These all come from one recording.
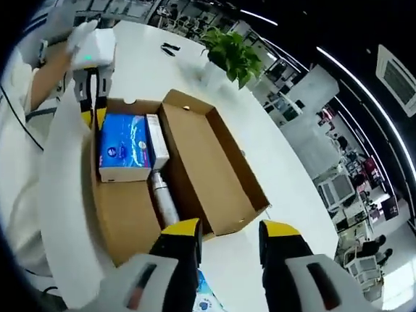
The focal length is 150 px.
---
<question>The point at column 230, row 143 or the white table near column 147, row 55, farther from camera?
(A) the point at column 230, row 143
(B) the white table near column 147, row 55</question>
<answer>B</answer>
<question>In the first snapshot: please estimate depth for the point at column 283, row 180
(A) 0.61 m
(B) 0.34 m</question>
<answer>A</answer>
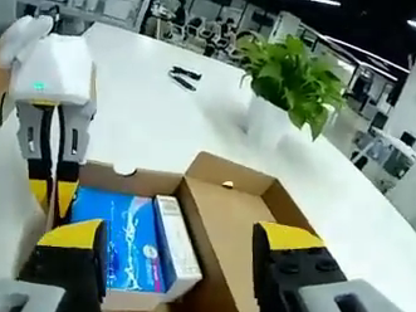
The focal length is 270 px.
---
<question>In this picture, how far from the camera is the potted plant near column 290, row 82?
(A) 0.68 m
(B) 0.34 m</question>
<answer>A</answer>
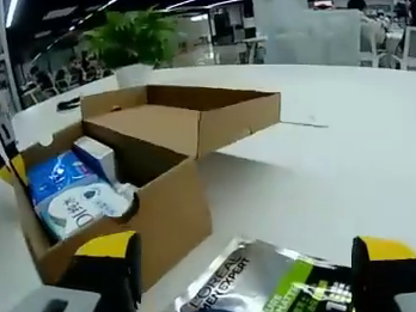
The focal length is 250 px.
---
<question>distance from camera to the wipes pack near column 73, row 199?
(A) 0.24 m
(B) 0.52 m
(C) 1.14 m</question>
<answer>A</answer>
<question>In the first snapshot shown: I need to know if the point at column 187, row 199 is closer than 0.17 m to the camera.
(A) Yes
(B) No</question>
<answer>B</answer>
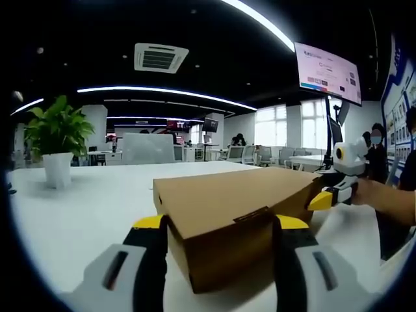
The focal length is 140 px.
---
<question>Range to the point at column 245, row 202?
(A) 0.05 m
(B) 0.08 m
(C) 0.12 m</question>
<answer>C</answer>
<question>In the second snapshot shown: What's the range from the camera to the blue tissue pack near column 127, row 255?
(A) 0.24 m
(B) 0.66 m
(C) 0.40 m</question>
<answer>A</answer>
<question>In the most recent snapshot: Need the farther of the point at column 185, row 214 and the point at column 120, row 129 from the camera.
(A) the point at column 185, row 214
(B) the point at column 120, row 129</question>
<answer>B</answer>
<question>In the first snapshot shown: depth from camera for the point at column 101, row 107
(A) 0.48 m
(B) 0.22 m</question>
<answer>B</answer>
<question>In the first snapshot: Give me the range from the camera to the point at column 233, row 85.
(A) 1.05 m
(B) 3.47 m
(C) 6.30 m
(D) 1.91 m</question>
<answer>A</answer>
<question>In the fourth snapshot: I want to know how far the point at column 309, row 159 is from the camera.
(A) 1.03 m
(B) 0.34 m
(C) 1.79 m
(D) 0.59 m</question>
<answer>C</answer>
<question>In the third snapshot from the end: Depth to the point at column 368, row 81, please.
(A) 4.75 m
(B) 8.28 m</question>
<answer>A</answer>
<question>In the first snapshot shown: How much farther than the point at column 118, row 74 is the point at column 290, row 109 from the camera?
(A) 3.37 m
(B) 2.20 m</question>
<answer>A</answer>
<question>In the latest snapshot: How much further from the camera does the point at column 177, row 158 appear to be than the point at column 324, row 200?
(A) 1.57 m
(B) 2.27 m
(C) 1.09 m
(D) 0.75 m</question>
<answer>B</answer>
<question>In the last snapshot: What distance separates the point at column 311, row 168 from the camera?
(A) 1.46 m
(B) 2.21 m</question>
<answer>B</answer>
